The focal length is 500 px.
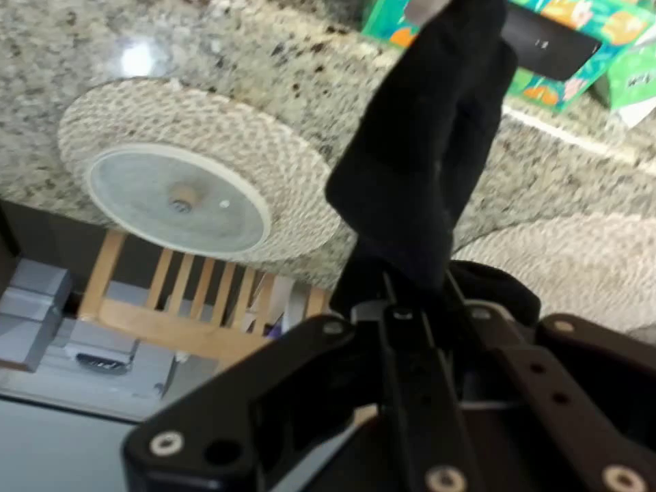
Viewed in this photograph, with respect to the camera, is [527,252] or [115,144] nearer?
[115,144]

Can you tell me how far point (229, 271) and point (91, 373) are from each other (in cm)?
294.5

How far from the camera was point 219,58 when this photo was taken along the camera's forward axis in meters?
0.49

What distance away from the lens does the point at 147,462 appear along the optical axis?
0.263ft

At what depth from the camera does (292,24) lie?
45.4 cm

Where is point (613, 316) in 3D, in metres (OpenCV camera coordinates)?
(0.481, 0.118, 0.846)

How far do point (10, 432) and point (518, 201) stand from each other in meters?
3.80

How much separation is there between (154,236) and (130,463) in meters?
0.72

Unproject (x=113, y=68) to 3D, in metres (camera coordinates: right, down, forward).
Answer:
(-0.224, -0.186, 0.524)

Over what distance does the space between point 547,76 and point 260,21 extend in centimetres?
27.9

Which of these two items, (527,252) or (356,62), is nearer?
(356,62)

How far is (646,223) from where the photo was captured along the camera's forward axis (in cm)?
62.7

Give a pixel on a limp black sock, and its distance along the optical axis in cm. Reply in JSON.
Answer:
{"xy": [414, 154], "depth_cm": 12.6}

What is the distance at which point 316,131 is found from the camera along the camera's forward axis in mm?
565

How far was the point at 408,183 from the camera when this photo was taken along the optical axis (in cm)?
12.8

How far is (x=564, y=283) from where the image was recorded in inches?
30.52

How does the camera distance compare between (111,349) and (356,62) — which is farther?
(111,349)

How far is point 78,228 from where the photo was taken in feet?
9.35
